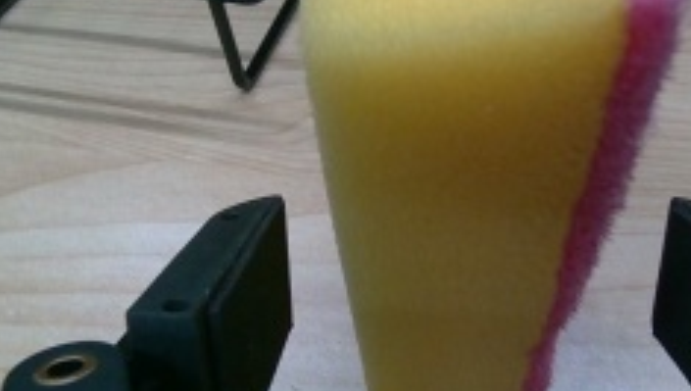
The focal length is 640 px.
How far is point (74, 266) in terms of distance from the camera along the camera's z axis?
174 mm

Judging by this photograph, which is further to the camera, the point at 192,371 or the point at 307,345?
the point at 307,345

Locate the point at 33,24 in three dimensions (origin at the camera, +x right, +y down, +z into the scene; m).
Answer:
(-0.109, -0.060, 0.244)

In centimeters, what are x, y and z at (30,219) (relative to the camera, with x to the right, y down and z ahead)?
(-8.5, 0.7, 18.6)

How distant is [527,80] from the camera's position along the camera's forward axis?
5.1 cm

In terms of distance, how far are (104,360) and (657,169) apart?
0.504ft

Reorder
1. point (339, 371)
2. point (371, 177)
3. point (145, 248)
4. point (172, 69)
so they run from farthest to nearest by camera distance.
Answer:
point (172, 69), point (145, 248), point (339, 371), point (371, 177)

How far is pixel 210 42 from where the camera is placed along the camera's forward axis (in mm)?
227

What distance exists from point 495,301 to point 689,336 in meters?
0.032

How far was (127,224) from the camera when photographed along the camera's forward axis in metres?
0.180

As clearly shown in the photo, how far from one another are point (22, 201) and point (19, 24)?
0.086 meters

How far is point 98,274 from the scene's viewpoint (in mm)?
171

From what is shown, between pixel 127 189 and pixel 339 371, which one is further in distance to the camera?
pixel 127 189

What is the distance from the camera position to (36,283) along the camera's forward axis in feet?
0.565

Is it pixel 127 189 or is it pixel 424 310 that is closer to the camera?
pixel 424 310

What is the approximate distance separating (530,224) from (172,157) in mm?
148

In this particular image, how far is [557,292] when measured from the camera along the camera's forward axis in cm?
7.5

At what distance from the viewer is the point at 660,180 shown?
16.8 centimetres

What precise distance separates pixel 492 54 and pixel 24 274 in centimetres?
15.9

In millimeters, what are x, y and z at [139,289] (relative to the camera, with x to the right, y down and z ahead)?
(-51, 24, 167)

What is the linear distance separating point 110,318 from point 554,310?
0.119 m

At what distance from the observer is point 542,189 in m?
0.060

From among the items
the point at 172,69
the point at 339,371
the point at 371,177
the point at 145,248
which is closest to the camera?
the point at 371,177
